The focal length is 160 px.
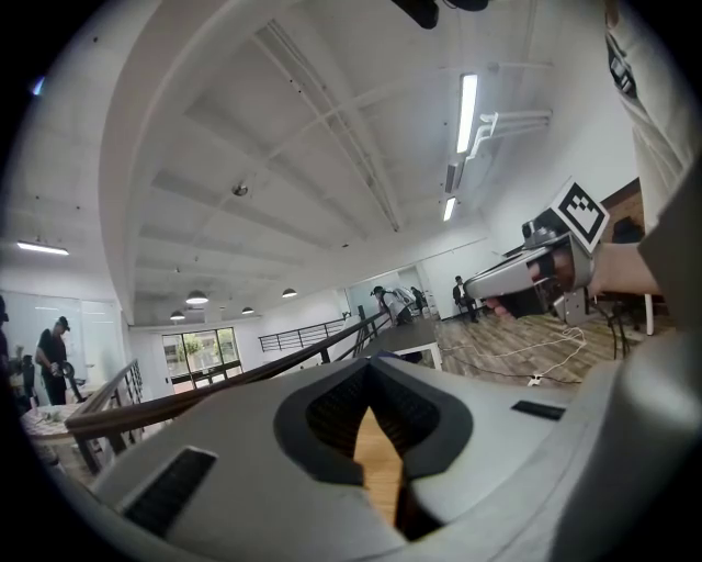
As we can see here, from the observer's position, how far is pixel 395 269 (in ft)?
17.79

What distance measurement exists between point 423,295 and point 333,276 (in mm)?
3200

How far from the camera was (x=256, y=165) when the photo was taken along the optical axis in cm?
192.9

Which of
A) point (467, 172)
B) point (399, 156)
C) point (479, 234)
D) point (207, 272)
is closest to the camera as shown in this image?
point (399, 156)

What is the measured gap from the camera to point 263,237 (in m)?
3.96

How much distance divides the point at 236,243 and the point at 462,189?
606.2cm

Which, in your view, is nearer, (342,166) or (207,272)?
(342,166)

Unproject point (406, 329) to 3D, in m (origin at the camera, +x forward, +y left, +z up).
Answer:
(2.199, -0.645, -0.732)

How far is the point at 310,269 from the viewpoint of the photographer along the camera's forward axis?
238.44 inches

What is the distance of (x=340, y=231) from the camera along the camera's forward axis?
4.95 m

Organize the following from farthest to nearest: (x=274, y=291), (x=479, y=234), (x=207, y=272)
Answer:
1. (x=274, y=291)
2. (x=479, y=234)
3. (x=207, y=272)

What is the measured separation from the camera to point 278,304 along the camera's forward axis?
20.304ft

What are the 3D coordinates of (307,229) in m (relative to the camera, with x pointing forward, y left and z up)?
(4.347, 1.447, 1.314)

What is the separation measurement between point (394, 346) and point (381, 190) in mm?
2938

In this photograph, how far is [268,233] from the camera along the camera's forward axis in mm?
3824

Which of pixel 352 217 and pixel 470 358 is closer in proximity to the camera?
pixel 470 358

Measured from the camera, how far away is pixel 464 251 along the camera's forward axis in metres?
4.81

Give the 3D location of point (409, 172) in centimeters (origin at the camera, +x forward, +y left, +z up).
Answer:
(297.1, -101.0, 213.8)

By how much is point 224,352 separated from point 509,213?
10627mm

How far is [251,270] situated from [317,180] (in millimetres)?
4172

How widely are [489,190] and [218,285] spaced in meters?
9.45

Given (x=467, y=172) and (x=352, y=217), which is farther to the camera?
(x=352, y=217)

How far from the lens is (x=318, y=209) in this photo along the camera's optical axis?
3.63 meters
